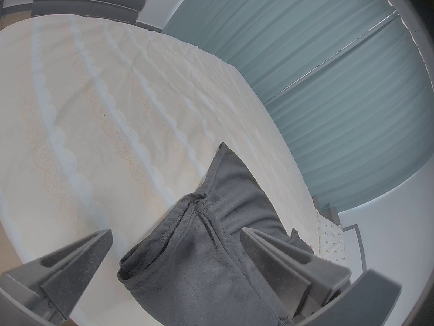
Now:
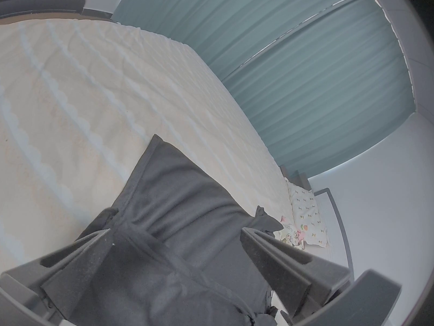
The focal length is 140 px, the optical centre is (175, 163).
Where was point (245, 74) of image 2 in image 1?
[286, 99]
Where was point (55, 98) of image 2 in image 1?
[146, 93]
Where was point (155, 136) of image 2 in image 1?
[222, 143]
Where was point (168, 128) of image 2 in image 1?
[230, 140]
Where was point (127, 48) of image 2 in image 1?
[192, 64]
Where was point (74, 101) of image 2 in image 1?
[162, 100]
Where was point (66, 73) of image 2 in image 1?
[152, 75]
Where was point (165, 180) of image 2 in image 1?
[231, 183]
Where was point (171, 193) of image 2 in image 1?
[235, 195]
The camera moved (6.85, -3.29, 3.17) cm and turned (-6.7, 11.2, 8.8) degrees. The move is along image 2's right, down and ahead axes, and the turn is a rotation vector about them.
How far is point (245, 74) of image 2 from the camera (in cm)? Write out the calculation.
In image 1: (286, 99)
Lens distortion: too large to triangulate
Depth: about 117.0 cm
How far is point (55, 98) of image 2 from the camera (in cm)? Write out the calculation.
In image 1: (146, 93)
Lens distortion: too large to triangulate
Depth: about 15.3 cm
